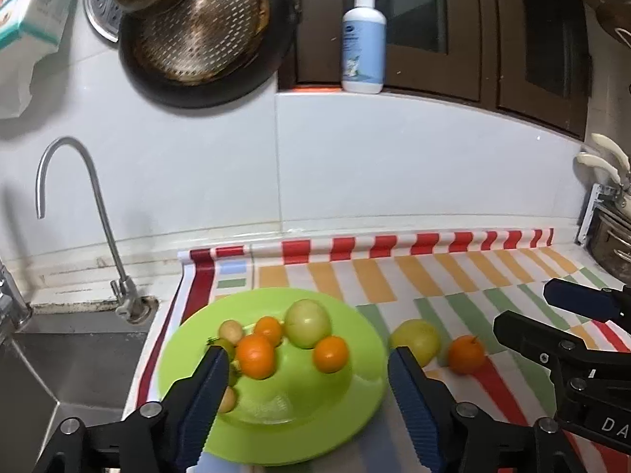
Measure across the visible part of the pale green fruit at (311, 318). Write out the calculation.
Real span ~ 4.9 cm
Edges: (287, 338), (325, 308)
Span in the image = sqrt((325 - 287)**2 + (338 - 308)**2) = 48 px
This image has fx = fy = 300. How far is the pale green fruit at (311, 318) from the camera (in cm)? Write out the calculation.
Distance from the camera = focal length * real span / span in the image = 300 * 4.9 / 48 = 30.6 cm
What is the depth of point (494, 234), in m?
0.469
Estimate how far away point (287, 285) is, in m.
0.408
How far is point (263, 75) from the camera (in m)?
0.307
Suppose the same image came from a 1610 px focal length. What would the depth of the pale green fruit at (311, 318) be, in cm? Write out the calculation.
Distance from the camera = focal length * real span / span in the image = 1610 * 4.9 / 48 = 164.4 cm
